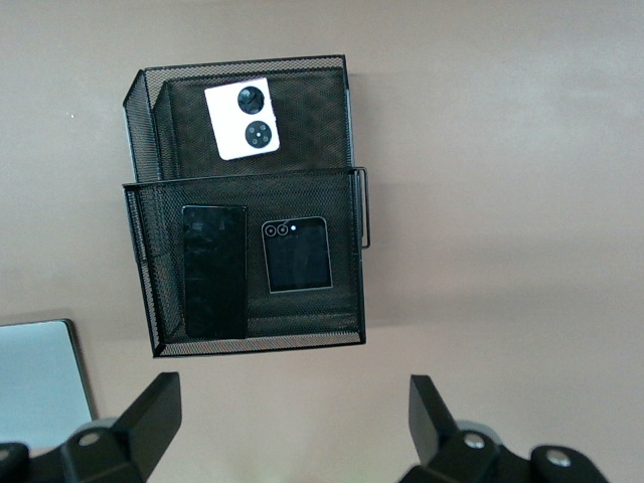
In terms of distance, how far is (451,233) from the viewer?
22.61 inches

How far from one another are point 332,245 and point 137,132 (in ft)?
0.836

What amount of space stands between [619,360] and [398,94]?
21.47 inches

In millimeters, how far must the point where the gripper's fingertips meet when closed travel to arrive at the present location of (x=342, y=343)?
290

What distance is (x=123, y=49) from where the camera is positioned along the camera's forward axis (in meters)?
0.521

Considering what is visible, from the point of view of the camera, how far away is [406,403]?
631 mm

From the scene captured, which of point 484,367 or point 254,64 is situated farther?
point 484,367

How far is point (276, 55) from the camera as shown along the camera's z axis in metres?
0.525

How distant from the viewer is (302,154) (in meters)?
0.549

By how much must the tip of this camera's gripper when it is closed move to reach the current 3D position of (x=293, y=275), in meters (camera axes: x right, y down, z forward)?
(-0.024, -0.024, 0.271)

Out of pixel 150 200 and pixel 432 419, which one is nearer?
pixel 432 419

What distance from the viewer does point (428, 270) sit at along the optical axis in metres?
0.585

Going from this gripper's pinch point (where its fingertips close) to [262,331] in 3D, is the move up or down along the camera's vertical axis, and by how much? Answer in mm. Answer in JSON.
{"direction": "down", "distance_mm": 49}

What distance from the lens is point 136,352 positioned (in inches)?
24.00

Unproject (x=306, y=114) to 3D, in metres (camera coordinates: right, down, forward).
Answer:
(-0.025, -0.178, 0.538)

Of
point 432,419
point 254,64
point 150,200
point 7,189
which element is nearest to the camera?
point 432,419

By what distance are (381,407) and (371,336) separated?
0.125 metres

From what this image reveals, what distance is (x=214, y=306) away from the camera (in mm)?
447

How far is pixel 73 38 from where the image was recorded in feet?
1.699

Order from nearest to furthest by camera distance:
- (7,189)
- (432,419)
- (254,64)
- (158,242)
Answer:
1. (432,419)
2. (158,242)
3. (254,64)
4. (7,189)

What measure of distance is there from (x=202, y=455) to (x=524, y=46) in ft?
2.607

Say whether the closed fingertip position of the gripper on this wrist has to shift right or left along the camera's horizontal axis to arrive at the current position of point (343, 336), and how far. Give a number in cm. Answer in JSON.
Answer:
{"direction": "right", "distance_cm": 3.3}

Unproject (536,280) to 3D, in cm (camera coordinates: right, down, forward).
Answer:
(32.3, 5.7, 58.9)

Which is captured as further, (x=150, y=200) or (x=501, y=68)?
(x=501, y=68)

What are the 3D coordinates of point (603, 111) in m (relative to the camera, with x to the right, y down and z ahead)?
(0.391, -0.185, 0.540)

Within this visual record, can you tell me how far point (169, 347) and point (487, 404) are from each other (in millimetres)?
501

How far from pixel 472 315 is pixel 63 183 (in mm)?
637
